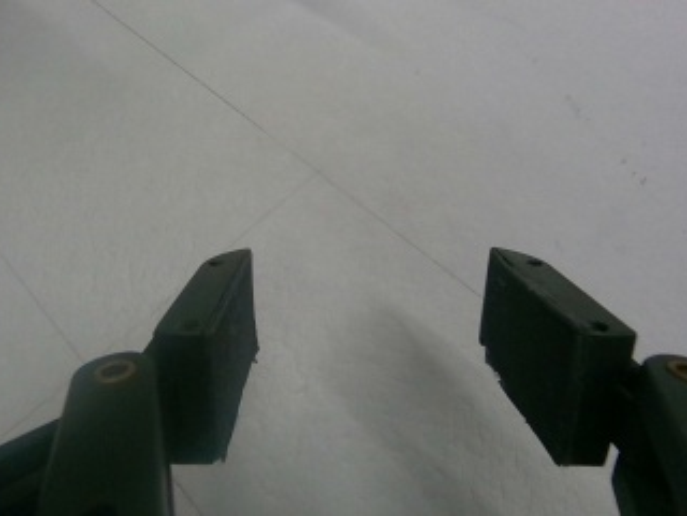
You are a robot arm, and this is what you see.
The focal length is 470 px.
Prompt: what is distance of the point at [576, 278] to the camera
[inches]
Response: 5.7 inches

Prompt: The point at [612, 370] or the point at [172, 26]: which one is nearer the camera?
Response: The point at [612, 370]

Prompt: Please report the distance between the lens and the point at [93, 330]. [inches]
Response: 5.3 inches

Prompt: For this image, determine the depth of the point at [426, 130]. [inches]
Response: 6.7 inches

